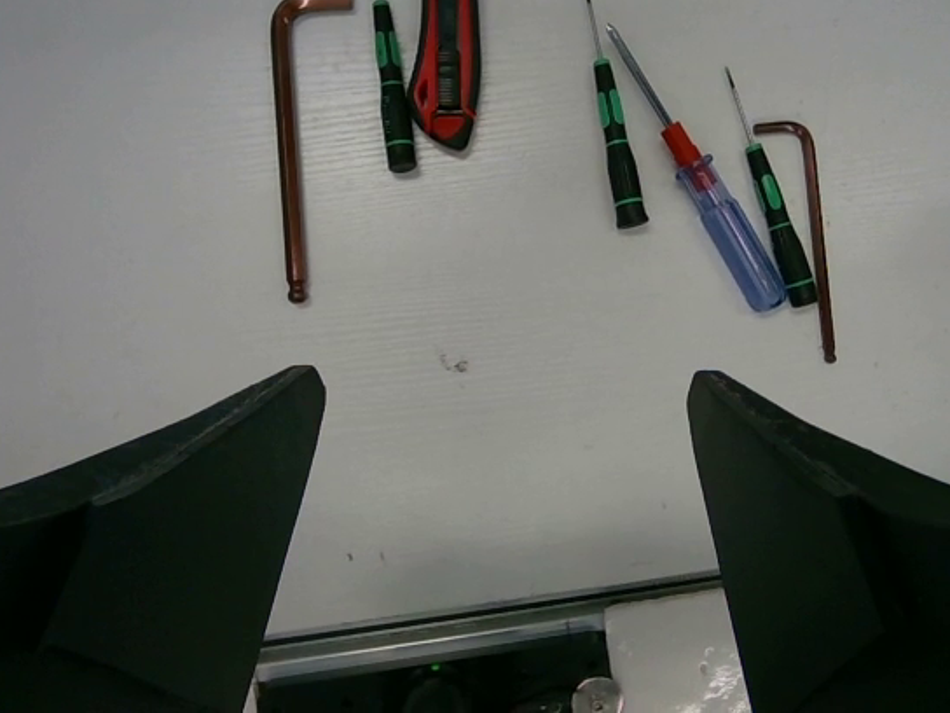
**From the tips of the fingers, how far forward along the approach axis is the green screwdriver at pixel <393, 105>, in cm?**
24.4

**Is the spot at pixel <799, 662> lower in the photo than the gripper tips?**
Yes

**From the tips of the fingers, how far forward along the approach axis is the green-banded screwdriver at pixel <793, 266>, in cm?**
18.3

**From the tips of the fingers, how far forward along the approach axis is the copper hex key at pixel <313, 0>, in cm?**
29.7

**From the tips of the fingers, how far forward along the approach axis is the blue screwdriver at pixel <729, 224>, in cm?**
20.0

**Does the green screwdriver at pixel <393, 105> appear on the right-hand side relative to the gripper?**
No

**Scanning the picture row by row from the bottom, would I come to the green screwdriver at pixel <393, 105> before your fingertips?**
No

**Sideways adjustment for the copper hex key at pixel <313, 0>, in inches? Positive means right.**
-4.7

